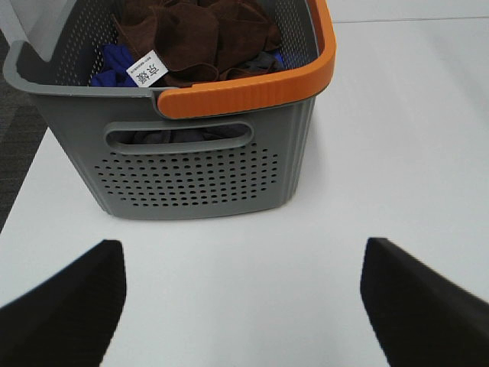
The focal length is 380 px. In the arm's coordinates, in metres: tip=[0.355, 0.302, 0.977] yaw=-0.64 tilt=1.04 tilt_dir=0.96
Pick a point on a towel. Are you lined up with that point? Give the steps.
Towel: pixel (200, 34)
Going straight down, the gripper lands: below the picture
Error right in the picture ≈ -0.054 m
Error up in the picture ≈ 0.360 m
Picture right, in the arm's axes = (cos(yaw), sin(yaw)) = (cos(-0.64), sin(-0.64)) = (0.802, -0.597)
Picture up, in the arm's axes = (-sin(yaw), cos(yaw)) = (0.597, 0.802)
Move = error right × picture right + error up × picture up = -0.054 × (0.802, -0.597) + 0.360 × (0.597, 0.802) = (0.172, 0.321) m
Target = tip + move = (0.355, 0.302) + (0.172, 0.321) = (0.527, 0.623) m
Distance to move = √(0.172² + 0.321²) = 0.364 m
Lined up (within 0.02 m)? 0.364 ≥ 0.02, so no
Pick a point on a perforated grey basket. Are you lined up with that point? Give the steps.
Perforated grey basket: pixel (192, 180)
Going straight down, the gripper lands: below the picture
Error right in the picture ≈ -0.051 m
Error up in the picture ≈ 0.163 m
Picture right, in the arm's axes = (cos(yaw), sin(yaw)) = (cos(-0.64), sin(-0.64)) = (0.802, -0.597)
Picture up, in the arm's axes = (-sin(yaw), cos(yaw)) = (0.597, 0.802)
Move = error right × picture right + error up × picture up = -0.051 × (0.802, -0.597) + 0.163 × (0.597, 0.802) = (0.056, 0.161) m
Target = tip + move = (0.355, 0.302) + (0.056, 0.161) = (0.411, 0.463) m
Distance to move = √(0.056² + 0.161²) = 0.170 m
Lined up (within 0.02 m)? 0.170 ≥ 0.02, so no
